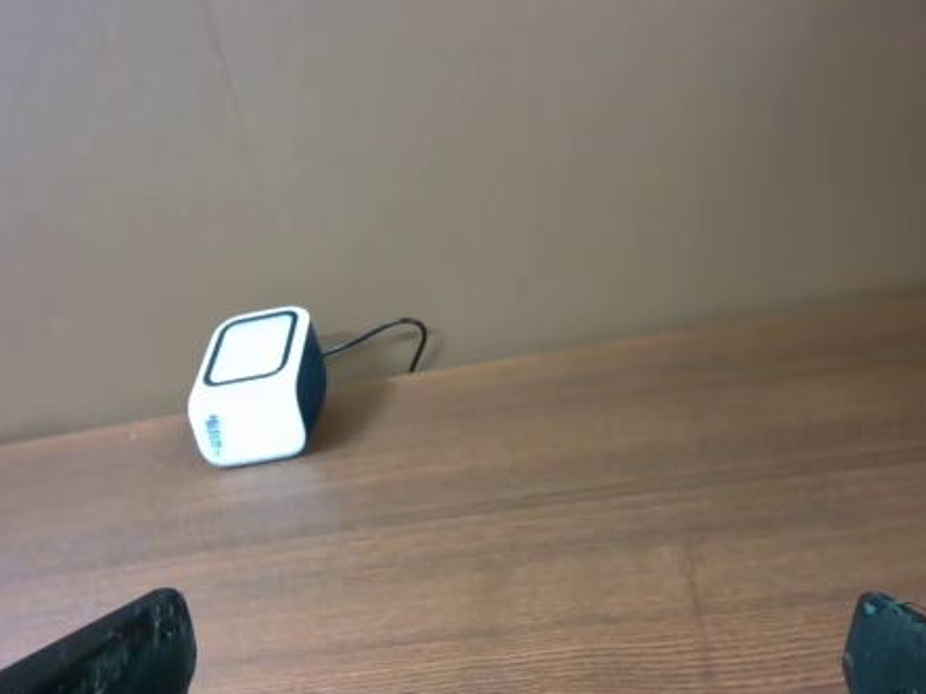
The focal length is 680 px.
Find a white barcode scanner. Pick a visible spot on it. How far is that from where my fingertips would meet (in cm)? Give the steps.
Where the fingertips would meet: pixel (518, 623), depth ≈ 9.5 cm
White barcode scanner: pixel (260, 389), depth ≈ 52.3 cm
Ahead = object depth - fingertip depth = 52.3 - 9.5 = 42.8 cm
Right of the fingertips ≈ -20.1 cm
Down from the fingertips ≈ -2.3 cm
Total distance = sqrt(ahead^2 + right^2 + down^2) = sqrt(42.8^2 + (-20.1)^2 + (-2.3)^2) = 47.3 cm
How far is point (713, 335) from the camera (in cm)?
59.7
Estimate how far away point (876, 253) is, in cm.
60.5
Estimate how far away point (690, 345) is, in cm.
58.8
